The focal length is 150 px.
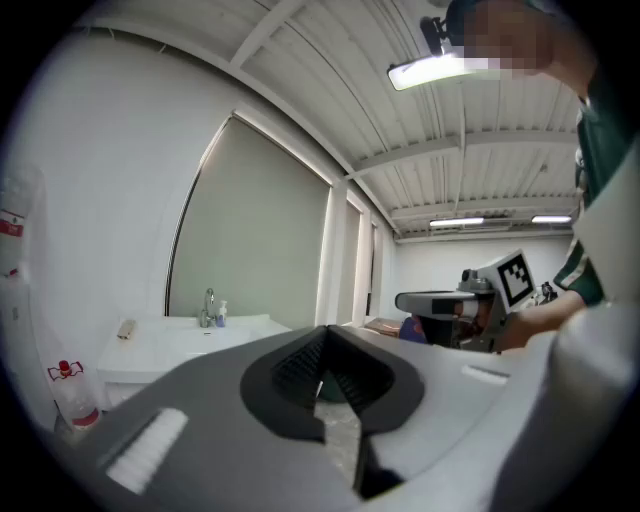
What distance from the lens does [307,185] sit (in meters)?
1.764

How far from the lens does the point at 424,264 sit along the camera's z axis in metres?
3.726

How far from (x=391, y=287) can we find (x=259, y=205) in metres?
3.724

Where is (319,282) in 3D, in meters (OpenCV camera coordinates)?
(-0.035, 0.357, 1.902)

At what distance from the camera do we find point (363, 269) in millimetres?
2694

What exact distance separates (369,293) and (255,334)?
2.786 metres

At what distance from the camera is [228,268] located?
1060mm

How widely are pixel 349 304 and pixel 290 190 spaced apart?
2.006 m

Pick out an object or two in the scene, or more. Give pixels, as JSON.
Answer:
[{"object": "sink", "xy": [185, 341]}]

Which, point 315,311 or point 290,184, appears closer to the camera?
point 290,184

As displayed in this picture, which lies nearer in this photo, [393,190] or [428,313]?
[428,313]

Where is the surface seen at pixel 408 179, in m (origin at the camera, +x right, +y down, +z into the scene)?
(1.444, -1.263, 2.170)

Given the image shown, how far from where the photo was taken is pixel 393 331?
177.0 centimetres

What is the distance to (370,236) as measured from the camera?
280.1cm

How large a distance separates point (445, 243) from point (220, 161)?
4.985m

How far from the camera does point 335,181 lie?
2.049 meters

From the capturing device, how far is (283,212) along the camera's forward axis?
1.491m

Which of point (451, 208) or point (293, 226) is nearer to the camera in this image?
point (293, 226)
